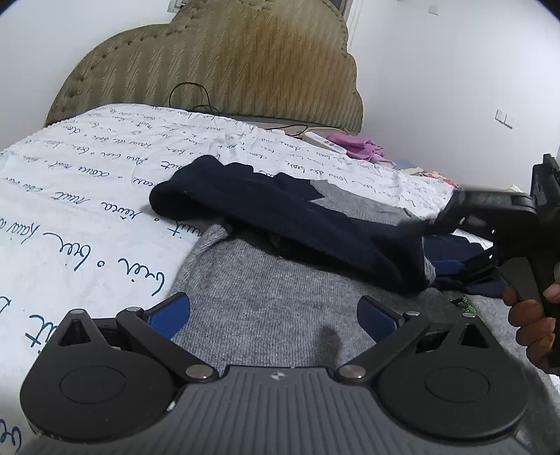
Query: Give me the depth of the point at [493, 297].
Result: approximately 25.2 cm
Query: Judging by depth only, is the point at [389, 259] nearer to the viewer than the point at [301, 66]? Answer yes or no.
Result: yes
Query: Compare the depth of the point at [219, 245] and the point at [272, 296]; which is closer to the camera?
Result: the point at [272, 296]
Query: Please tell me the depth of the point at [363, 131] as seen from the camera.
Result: approximately 208.7 cm
